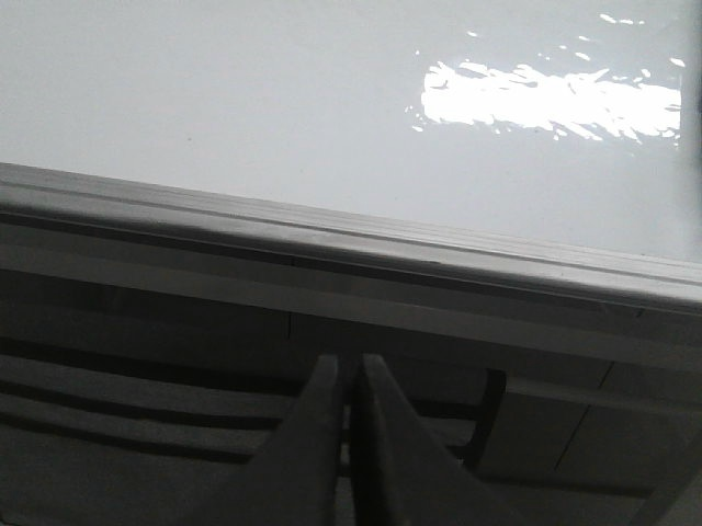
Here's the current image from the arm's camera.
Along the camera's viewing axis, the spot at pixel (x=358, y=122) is 10 in out.
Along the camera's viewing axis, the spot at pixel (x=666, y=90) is 10 in out.
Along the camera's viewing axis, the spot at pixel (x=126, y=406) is 14 in out.
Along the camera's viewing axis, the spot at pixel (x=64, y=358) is 13 in out.
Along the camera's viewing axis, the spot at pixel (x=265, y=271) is 10 in out.
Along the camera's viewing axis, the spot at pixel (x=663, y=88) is 10 in out.
